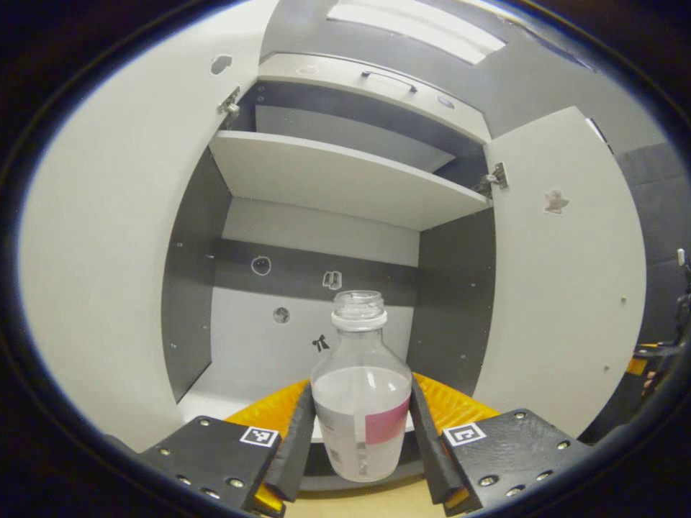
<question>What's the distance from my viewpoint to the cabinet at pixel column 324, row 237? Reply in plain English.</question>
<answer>The cabinet at pixel column 324, row 237 has a depth from the camera of 21.5 inches.</answer>
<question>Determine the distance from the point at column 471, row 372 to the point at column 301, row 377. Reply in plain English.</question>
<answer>In the real scene, the point at column 471, row 372 and the point at column 301, row 377 are separated by 15.4 inches, point to point.</answer>
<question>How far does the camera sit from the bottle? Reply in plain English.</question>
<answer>Measured from the camera, the bottle is 3.8 inches away.</answer>
